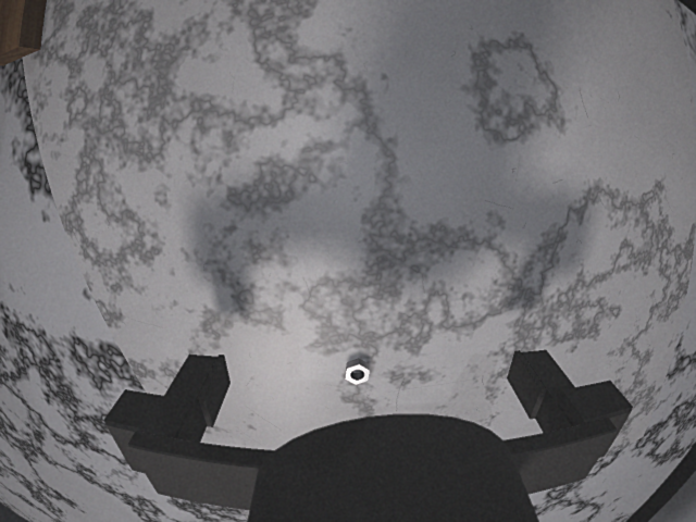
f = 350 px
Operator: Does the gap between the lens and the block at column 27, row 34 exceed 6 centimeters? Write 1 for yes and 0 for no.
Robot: 1
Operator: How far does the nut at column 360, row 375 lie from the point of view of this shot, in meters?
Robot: 0.148 meters
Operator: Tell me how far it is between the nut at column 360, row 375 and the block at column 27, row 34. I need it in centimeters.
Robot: 21.4 centimeters
